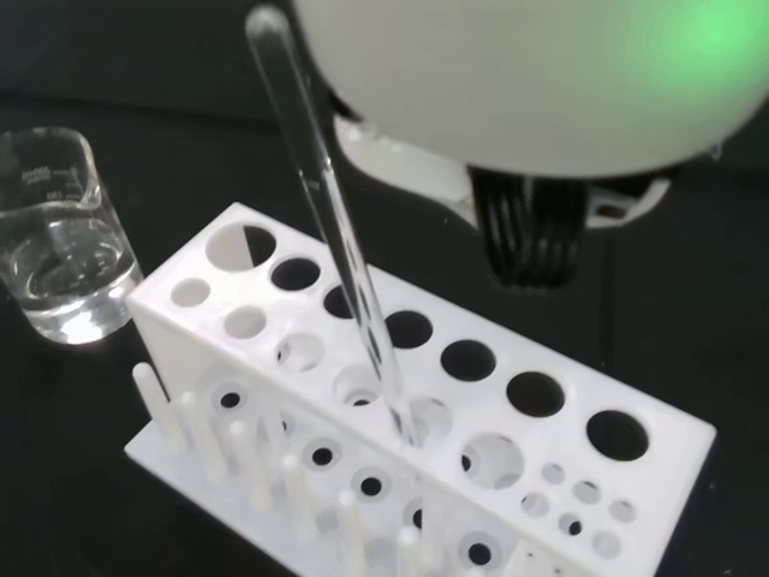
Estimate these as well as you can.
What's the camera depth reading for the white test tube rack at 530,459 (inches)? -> ~10.0 inches.
